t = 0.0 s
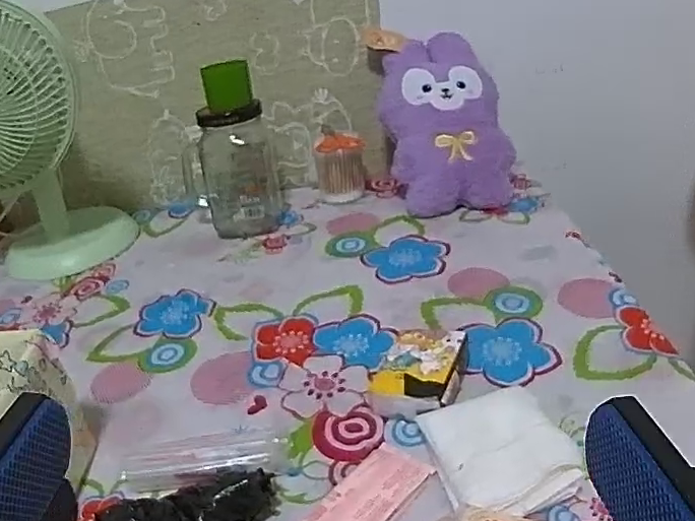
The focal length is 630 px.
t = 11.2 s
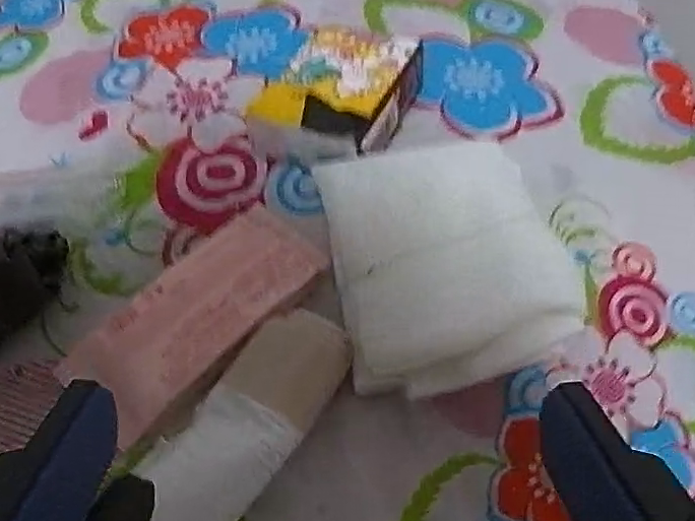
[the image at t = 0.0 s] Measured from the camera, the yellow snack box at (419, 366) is 0.40 metres away.
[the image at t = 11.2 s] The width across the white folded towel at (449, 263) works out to 0.07 metres.
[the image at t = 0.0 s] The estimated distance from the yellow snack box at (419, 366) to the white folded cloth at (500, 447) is 0.09 metres.
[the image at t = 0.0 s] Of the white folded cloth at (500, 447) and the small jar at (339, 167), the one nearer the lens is the white folded cloth.
